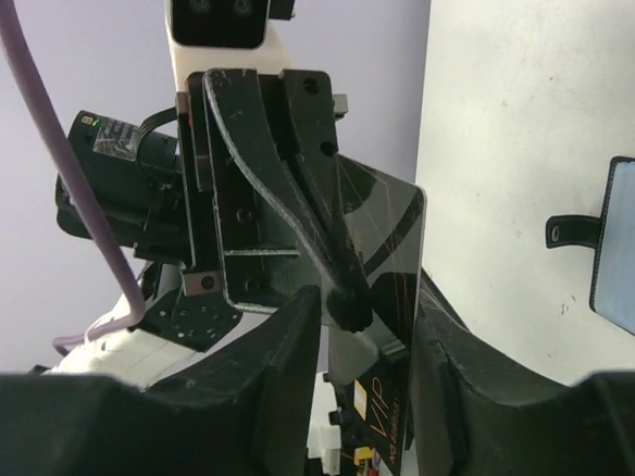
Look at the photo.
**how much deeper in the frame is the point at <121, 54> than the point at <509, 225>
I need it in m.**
Roughly 0.215 meters.

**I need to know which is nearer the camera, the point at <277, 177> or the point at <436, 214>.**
The point at <277, 177>.

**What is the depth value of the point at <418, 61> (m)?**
Roughly 0.663 meters.

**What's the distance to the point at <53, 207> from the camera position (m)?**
Roughly 0.674 meters.

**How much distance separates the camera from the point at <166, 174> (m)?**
Roughly 0.274 meters.

